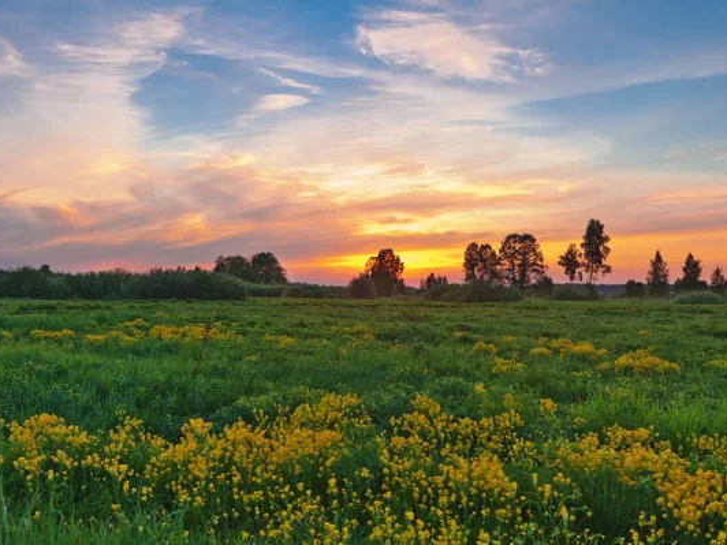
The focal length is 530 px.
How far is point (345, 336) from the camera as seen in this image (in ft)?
54.3

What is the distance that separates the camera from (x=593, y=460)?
16.6ft

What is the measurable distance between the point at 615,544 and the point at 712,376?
8.76 metres

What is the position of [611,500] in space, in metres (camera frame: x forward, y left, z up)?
(4.66, -2.13, -1.97)

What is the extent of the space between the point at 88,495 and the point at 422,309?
98.9 ft

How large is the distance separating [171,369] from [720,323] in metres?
21.3

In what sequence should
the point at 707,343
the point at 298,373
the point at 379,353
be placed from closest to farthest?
the point at 298,373, the point at 379,353, the point at 707,343

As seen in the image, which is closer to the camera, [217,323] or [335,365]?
[335,365]

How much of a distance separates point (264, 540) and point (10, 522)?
190cm

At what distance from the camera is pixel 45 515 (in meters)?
4.20

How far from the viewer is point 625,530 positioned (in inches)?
174

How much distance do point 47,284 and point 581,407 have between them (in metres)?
48.6

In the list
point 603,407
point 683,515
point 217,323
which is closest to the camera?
point 683,515

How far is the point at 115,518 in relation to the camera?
4.50 m

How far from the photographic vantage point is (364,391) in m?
8.96

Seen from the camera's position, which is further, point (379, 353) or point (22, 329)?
point (22, 329)

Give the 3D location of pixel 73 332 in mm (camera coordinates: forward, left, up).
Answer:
(15304, 8485, -1763)

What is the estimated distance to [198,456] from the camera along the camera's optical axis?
5077 millimetres

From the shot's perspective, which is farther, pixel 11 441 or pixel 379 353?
pixel 379 353

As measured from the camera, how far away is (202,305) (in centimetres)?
3413

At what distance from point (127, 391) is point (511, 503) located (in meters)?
6.30

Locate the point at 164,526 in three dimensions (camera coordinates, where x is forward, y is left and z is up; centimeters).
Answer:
(389, 147, -188)

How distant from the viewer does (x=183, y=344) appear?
13387 mm
